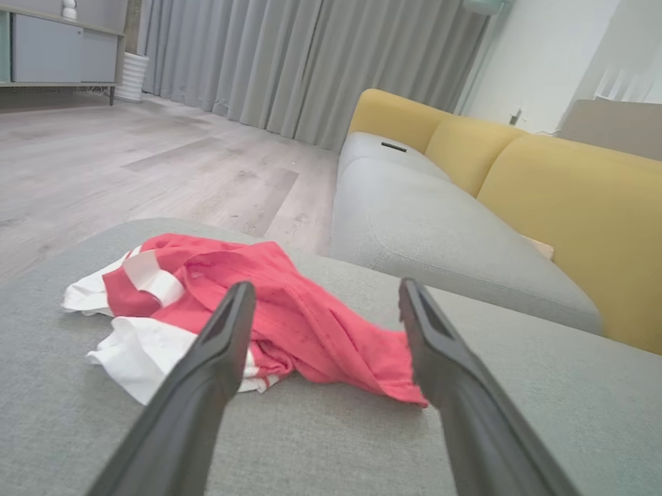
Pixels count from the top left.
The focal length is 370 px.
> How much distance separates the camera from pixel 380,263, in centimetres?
roughly 74.4 centimetres
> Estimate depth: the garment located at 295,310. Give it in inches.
roughly 10.7 inches
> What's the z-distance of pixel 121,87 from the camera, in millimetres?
roughly 2874 millimetres
